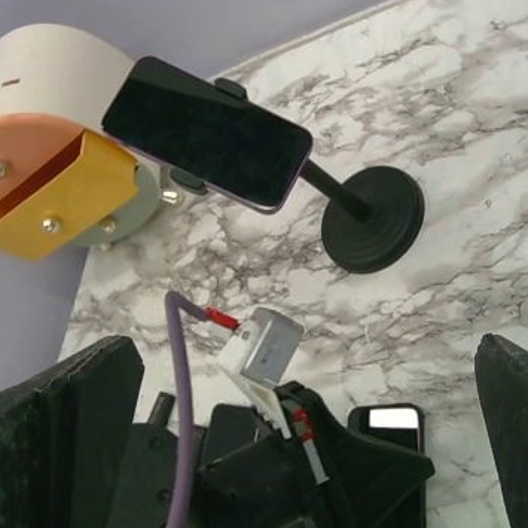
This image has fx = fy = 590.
1. To slide the phone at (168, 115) to the nearest side edge of the photo, which way should it move, left or right?
left
2. If you covered the half of the photo that does show the phone, which half would stay visible, right or left?
right
